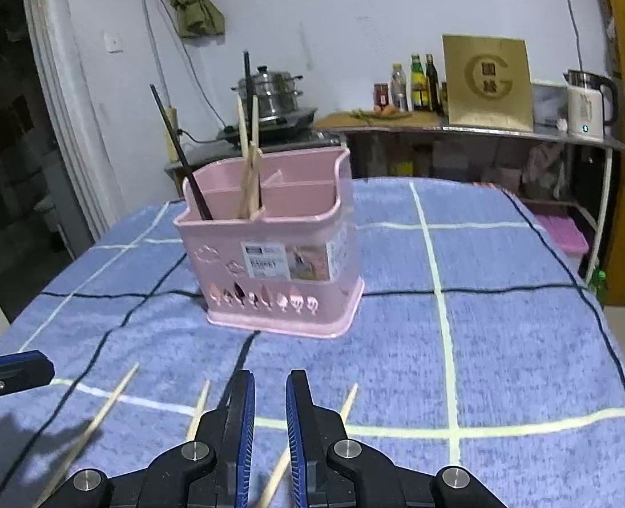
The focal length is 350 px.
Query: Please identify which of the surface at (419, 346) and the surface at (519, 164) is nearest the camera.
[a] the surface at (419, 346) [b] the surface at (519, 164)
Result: [a]
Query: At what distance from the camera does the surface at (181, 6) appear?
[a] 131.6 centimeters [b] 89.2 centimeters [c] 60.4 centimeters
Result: [a]
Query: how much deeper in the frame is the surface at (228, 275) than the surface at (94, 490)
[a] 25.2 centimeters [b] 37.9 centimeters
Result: [a]
